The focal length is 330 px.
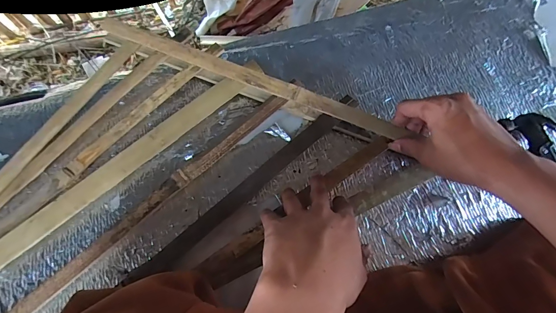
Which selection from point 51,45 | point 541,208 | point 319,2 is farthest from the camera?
point 51,45

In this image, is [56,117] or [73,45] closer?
[56,117]

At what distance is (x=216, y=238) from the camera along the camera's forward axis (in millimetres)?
371

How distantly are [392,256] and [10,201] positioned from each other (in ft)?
1.479

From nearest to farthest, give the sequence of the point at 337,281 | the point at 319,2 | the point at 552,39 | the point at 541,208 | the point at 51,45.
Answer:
the point at 337,281, the point at 541,208, the point at 552,39, the point at 319,2, the point at 51,45

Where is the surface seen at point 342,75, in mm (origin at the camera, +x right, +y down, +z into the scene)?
(90, -112, 458)

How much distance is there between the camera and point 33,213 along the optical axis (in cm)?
37.8

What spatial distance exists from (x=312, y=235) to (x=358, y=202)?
15.2cm

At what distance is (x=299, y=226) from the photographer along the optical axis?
10.45 inches

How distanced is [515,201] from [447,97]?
0.382ft

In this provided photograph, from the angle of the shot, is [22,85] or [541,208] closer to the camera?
[541,208]

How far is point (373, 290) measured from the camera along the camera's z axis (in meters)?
0.347

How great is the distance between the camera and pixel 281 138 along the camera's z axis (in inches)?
16.71

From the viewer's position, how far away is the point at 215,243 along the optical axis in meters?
0.370

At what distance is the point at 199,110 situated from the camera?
1.412 feet

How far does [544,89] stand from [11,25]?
1587 mm

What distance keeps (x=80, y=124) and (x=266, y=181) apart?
0.246 m

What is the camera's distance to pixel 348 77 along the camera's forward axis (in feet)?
1.503

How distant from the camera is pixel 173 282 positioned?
0.996 ft

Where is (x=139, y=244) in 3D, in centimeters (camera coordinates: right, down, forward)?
(-15.6, 9.8, 37.0)

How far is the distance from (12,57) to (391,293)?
1412 millimetres

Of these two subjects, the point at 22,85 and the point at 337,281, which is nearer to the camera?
the point at 337,281

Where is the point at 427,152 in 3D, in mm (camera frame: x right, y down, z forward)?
(153, -4, 337)
